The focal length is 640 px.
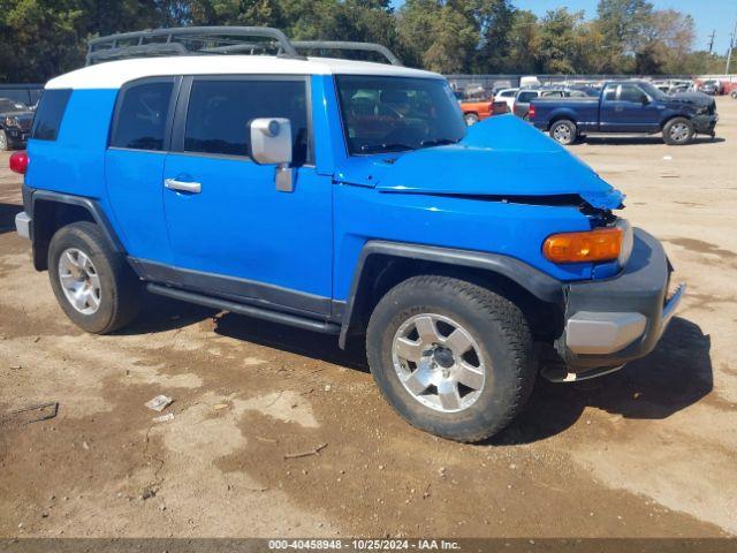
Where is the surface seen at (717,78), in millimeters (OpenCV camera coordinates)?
(34326, -19397, 62375)

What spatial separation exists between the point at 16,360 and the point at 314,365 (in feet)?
7.01

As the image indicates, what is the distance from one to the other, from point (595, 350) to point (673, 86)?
45.4 metres

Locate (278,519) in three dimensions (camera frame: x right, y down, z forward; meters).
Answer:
(-0.40, 1.08, 2.83)

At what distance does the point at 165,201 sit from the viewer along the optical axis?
162 inches

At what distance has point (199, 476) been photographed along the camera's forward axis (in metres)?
3.15

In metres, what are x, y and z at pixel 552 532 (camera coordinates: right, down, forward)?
(0.79, 1.10, 2.73)

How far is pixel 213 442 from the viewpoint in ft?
11.3

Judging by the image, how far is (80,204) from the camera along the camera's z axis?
15.1 feet

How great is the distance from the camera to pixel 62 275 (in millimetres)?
4949

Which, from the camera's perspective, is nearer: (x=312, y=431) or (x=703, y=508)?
(x=703, y=508)

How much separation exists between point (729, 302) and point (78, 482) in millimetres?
5090

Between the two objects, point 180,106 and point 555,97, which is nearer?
point 180,106

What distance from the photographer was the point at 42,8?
111 feet

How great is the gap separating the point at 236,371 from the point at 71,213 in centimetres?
198

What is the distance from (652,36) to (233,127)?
88.2 m

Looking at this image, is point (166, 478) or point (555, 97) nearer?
point (166, 478)

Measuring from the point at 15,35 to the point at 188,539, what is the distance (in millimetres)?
38875

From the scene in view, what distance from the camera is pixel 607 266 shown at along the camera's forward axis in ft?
10.1

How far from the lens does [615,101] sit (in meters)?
18.2

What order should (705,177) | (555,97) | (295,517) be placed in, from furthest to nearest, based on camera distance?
(555,97) → (705,177) → (295,517)

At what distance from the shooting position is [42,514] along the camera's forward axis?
2.87 m

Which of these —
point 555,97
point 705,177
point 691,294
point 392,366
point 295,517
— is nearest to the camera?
point 295,517
